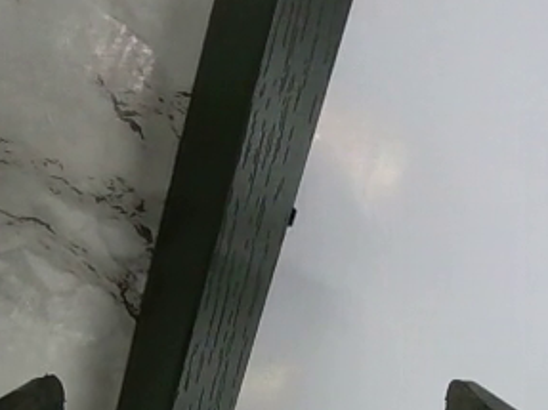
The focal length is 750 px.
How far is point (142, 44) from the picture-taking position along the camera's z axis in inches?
6.59

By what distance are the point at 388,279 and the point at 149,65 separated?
3.56 inches

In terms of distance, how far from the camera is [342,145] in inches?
7.56

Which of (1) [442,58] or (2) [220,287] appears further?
(1) [442,58]

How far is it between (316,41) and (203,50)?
28mm

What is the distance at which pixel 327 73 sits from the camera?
0.16 meters

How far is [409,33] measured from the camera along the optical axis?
190mm

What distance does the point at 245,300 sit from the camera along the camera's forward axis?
0.554ft

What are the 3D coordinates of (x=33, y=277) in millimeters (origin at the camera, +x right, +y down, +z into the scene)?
(-54, 17, 169)

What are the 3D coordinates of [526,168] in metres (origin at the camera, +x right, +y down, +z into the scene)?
(0.076, -0.011, 0.228)

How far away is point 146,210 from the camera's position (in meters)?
0.18

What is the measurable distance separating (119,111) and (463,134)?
9.6 cm

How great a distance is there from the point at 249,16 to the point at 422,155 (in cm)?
6.9

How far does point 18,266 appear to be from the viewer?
0.17 m

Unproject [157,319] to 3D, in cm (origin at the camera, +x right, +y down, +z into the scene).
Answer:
(-2.8, 2.7, 17.7)

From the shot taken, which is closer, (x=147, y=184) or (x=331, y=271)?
(x=147, y=184)

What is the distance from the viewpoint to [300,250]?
19.5 cm

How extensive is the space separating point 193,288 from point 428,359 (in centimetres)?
9.9

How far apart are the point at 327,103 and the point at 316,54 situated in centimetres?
2.7

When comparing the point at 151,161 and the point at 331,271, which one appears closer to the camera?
the point at 151,161

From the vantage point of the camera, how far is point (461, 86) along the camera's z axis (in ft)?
0.67
